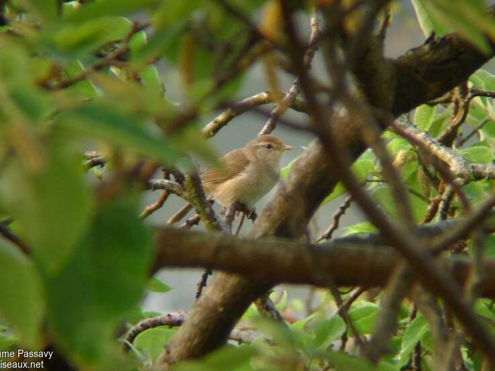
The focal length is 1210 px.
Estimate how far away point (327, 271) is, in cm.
52.3
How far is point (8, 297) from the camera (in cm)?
49.3
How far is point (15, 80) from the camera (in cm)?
48.3
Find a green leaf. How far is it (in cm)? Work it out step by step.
Location: (100, 282)
Endpoints: (67, 350), (133, 207)
Apparent size = √((133 − 67)² + (350 − 207)²) = 157 px
True size ≈ 6.4 cm
Distance from the camera = focal length × true size ÷ apparent size = 1210 × 6.4 ÷ 157 = 49.3 cm
